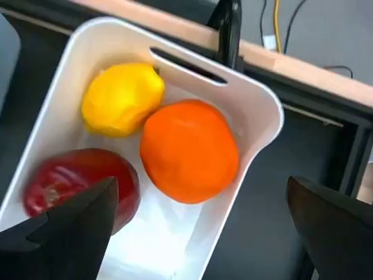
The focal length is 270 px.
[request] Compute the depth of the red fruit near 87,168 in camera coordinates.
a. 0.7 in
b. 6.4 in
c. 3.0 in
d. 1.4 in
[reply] b
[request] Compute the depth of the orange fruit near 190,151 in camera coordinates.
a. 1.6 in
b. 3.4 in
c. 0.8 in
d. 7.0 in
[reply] d
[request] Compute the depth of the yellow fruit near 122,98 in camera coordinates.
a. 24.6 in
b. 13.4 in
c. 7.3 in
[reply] c
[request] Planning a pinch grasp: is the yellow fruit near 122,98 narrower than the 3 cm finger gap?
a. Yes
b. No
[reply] b
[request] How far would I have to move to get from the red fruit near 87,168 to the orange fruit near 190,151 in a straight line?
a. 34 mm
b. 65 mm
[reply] b
